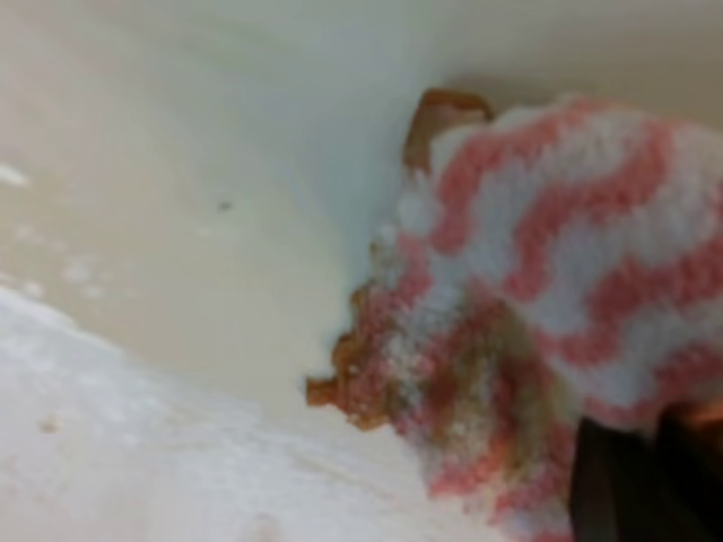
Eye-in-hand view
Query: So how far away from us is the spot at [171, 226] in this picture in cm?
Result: 13.1 centimetres.
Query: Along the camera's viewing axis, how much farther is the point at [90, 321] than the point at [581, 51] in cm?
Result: 2.6 centimetres.
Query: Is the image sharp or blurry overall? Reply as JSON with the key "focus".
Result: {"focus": "blurry"}
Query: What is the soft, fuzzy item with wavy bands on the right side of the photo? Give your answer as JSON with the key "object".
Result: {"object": "cloth or towel"}
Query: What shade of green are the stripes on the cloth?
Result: The stripes on the cloth aren't green; they are pinkish red on white.
